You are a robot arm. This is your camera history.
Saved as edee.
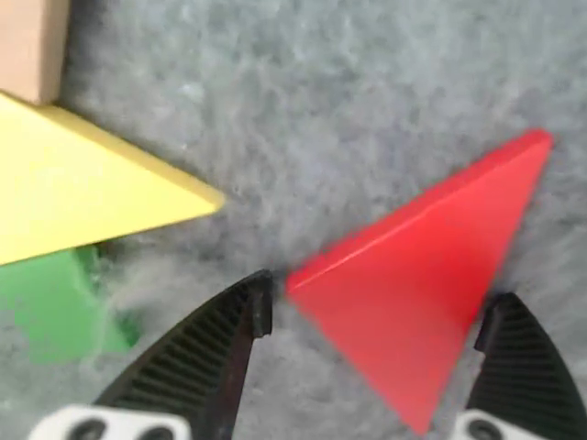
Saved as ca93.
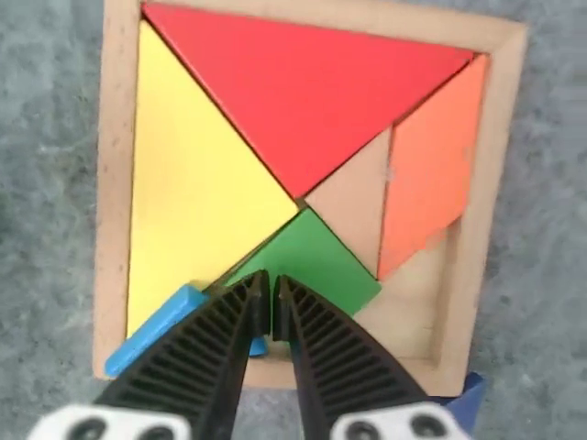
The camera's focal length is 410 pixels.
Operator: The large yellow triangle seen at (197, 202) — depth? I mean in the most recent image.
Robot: Its depth is about 12.8 centimeters.
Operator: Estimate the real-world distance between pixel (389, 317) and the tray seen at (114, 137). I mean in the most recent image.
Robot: About 10.7 centimeters.
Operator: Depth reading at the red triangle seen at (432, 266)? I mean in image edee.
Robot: It's about 10.9 centimeters away.
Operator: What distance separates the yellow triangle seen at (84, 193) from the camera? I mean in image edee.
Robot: The depth is 10.3 centimeters.
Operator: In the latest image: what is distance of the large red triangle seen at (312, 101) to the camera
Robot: Roughly 12.6 centimeters.
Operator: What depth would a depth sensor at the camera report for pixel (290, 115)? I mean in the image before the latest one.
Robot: Depth: 10.0 centimeters.
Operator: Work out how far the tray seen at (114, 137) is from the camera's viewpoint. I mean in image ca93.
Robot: It's 12.3 centimeters away.
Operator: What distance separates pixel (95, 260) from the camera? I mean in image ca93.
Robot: Looks like 13.5 centimeters.
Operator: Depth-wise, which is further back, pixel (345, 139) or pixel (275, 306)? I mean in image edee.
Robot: That's pixel (275, 306).
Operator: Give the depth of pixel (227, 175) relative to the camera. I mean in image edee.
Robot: About 10.9 centimeters.
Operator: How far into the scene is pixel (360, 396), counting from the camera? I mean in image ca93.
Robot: Its depth is about 8.3 centimeters.
